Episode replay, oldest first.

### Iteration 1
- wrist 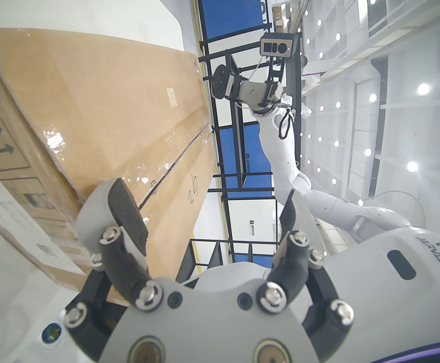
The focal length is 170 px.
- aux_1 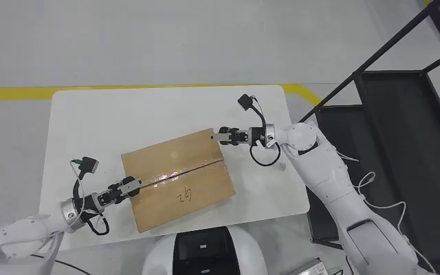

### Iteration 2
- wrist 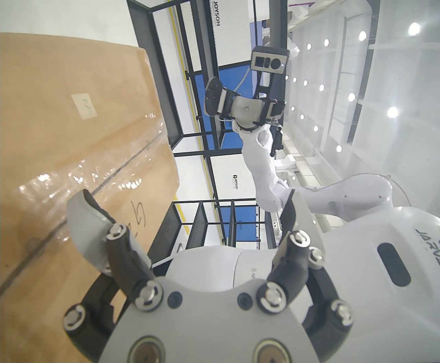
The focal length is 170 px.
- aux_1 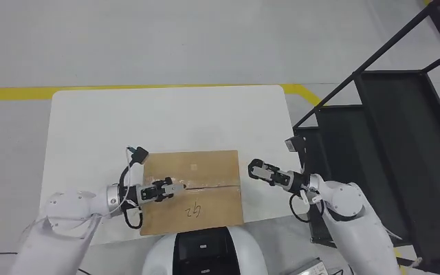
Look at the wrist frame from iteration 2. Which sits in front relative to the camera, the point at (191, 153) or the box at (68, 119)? The box at (68, 119)
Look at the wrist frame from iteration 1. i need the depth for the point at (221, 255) Approximately 1.802 meters
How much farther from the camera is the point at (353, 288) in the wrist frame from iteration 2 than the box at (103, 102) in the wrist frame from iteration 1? 0.128 meters
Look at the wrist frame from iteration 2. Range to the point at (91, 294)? Approximately 0.072 meters
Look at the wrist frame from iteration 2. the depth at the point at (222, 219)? Approximately 4.124 meters
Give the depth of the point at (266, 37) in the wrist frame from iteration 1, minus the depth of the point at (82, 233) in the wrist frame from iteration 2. 0.223 meters
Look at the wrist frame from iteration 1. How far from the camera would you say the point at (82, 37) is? Approximately 0.089 meters
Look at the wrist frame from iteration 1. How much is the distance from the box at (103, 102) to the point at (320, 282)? Approximately 0.157 meters
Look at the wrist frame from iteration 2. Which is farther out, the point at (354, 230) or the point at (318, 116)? The point at (318, 116)
